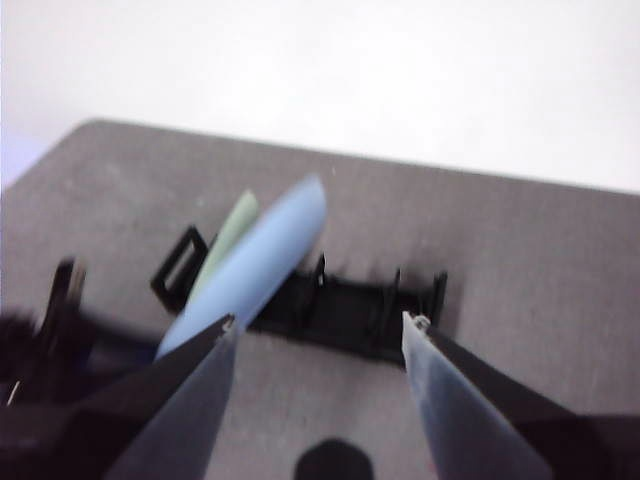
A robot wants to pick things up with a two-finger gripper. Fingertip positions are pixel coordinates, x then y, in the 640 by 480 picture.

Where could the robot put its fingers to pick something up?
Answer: [[421, 303], [450, 309]]

